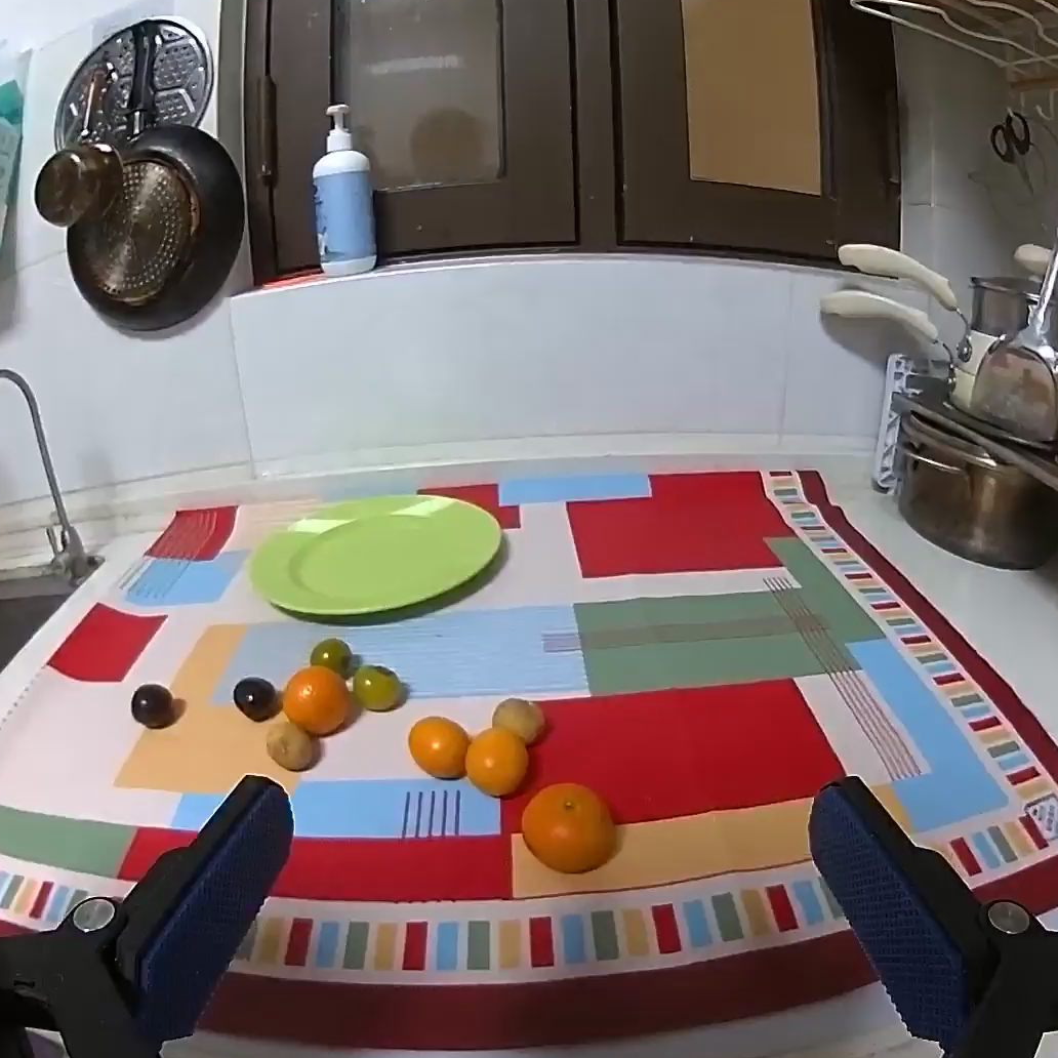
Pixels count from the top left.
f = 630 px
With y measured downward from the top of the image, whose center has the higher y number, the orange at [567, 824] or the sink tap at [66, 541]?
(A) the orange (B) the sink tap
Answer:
(A) the orange
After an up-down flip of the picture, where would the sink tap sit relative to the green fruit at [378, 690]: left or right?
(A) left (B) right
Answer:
(A) left
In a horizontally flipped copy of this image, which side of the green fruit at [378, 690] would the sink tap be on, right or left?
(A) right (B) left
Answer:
(A) right
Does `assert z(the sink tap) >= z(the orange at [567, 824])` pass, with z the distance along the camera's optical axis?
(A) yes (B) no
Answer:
(A) yes
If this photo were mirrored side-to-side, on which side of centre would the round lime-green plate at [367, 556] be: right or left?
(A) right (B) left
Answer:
(A) right
